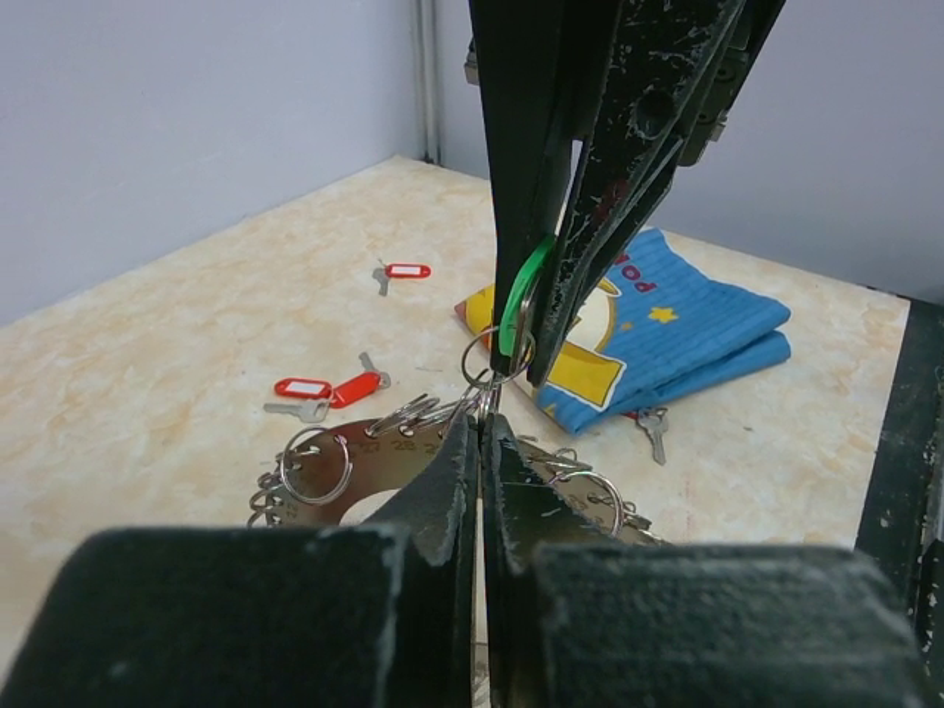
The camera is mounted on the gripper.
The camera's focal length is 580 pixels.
What lateral offset separates the red tag near (x=356, y=390) from the gripper's fingertips?
=> In the left-right direction, the red tag near (x=356, y=390) is displaced from the claw by 10.3 cm to the left.
how far ahead along the gripper direction is the red tag near (x=356, y=390)
=> Only counting the approach direction, the red tag near (x=356, y=390) is forward of the fingertip plane by 19.8 cm.
